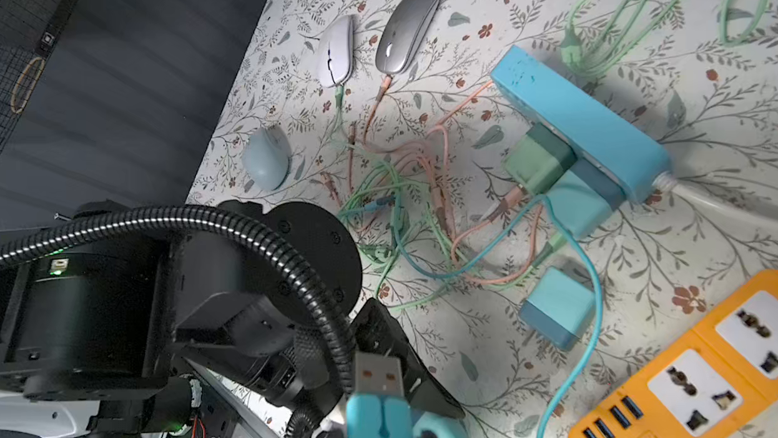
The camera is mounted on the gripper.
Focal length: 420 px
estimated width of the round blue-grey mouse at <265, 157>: 0.069 metres
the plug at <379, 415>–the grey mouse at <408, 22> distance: 0.482 metres
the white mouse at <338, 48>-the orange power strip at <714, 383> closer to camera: the orange power strip
